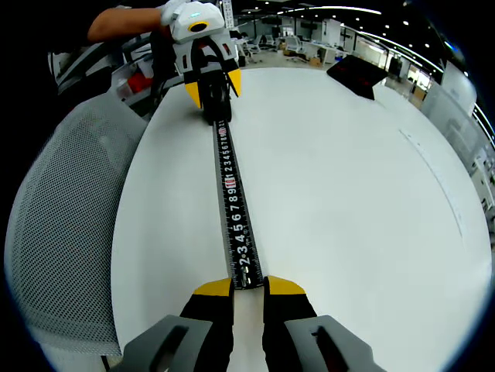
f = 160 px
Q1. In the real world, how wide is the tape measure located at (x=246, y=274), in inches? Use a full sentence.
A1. For the tape measure located at (x=246, y=274), the width is 1.0 in.

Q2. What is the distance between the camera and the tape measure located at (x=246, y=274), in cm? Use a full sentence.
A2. From the lens, the tape measure located at (x=246, y=274) is about 11.7 cm away.

